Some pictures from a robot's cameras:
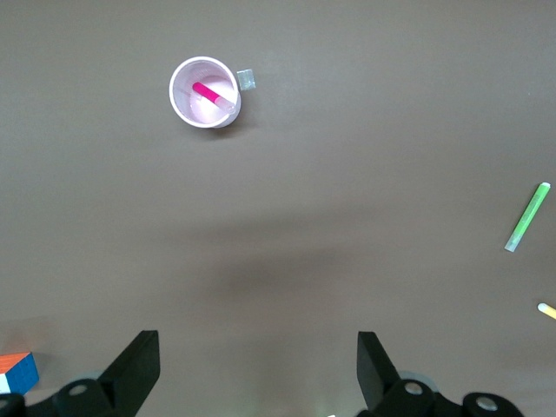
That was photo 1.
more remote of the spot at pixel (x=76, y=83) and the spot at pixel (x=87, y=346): The spot at pixel (x=87, y=346)
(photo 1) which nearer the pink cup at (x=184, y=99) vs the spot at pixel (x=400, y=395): The spot at pixel (x=400, y=395)
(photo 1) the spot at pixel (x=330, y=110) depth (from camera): 21.4 in
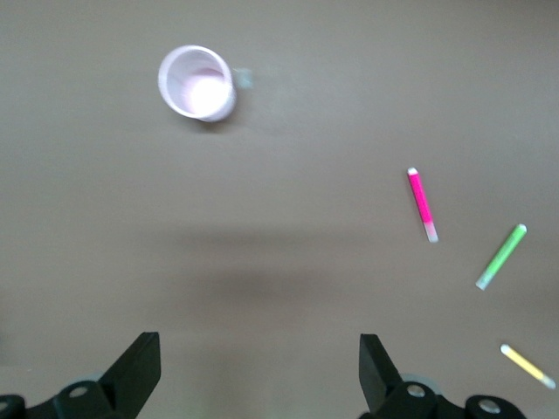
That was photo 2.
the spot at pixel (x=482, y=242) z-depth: 23.2 in
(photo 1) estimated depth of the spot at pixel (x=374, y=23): 20.4 in
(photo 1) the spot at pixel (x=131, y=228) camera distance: 22.6 in
